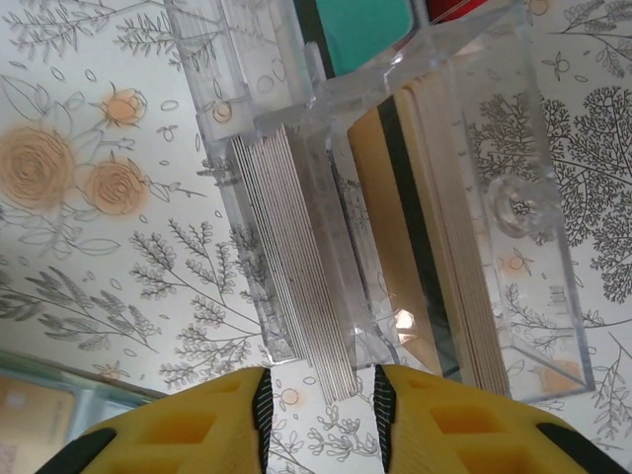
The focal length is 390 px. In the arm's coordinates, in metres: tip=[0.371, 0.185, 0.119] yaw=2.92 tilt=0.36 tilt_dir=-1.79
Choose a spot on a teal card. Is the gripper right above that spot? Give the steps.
Teal card: pixel (365, 30)
Going straight down, the gripper lands at: (322, 341)
Gap right in the picture ≈ 0.013 m
Gap up in the picture ≈ 0.092 m
Picture right, in the arm's axes = (cos(yaw), sin(yaw)) = (cos(2.92), sin(2.92)) = (-0.976, 0.220)
Picture up, in the arm's axes = (-sin(yaw), cos(yaw)) = (-0.220, -0.976)
Move = gap right × picture right + gap up × picture up = 0.013 × (-0.976, 0.220) + 0.092 × (-0.220, -0.976) = (-0.033, -0.087) m
Goal = tip + move = (0.371, 0.185) + (-0.033, -0.087) = (0.338, 0.098) m
Distance to move = √((-0.033)² + (-0.087)²) = 0.093 m
Lined up (within 0.02 m)? 0.093 ≥ 0.02, so no
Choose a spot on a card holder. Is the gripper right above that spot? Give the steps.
Card holder: pixel (39, 410)
Going straight down, the gripper lands at: (322, 341)
Gap right in the picture ≈ -0.147 m
Gap up in the picture ≈ -0.061 m
Picture right, in the arm's axes = (cos(yaw), sin(yaw)) = (cos(2.92), sin(2.92)) = (-0.976, 0.220)
Picture up, in the arm's axes = (-sin(yaw), cos(yaw)) = (-0.220, -0.976)
Move = gap right × picture right + gap up × picture up = -0.147 × (-0.976, 0.220) + (-0.061) × (-0.220, -0.976) = (0.157, 0.027) m
Goal = tip + move = (0.371, 0.185) + (0.157, 0.027) = (0.528, 0.212) m
Distance to move = √(0.157² + 0.027²) = 0.159 m
Lined up (within 0.02 m)? 0.159 ≥ 0.02, so no
